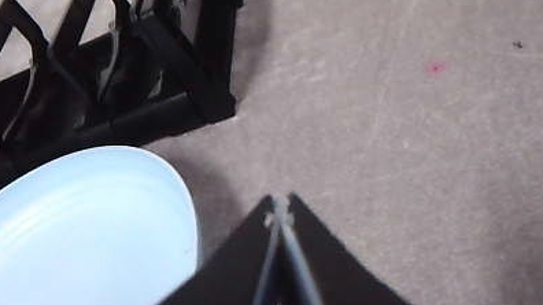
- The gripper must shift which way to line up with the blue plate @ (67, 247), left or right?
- Easy: left.
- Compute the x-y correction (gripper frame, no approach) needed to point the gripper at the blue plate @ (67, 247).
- It's 106mm to the left and 113mm down in the gripper's frame.
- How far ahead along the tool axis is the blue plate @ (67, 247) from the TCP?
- About 146mm.
